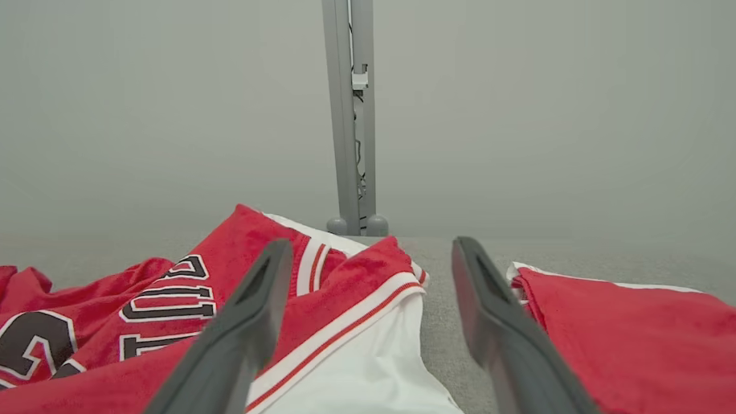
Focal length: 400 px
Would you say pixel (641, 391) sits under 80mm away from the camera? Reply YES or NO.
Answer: NO
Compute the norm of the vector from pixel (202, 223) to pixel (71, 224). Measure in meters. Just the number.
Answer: 0.281
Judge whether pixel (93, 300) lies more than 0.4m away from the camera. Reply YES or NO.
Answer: NO
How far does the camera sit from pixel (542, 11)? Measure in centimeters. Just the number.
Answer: 55.4
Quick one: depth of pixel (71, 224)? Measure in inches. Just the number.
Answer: 30.4
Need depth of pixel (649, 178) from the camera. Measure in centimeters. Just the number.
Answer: 62.9
